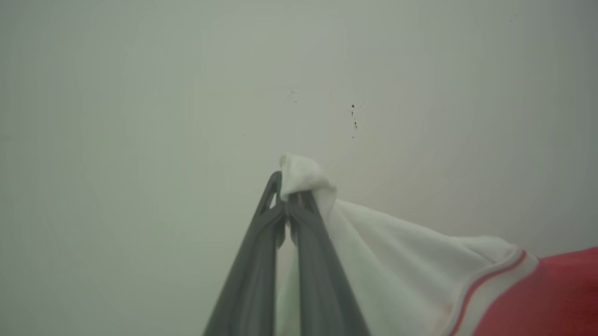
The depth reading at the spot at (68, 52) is 40.8 cm.
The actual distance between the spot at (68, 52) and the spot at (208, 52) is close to 26.6 cm.
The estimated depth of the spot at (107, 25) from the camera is 41.8 cm.
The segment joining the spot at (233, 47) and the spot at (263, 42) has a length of 6.0 cm.
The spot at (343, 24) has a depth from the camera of 47.3 cm.
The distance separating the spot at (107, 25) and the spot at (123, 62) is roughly 8.3 cm.
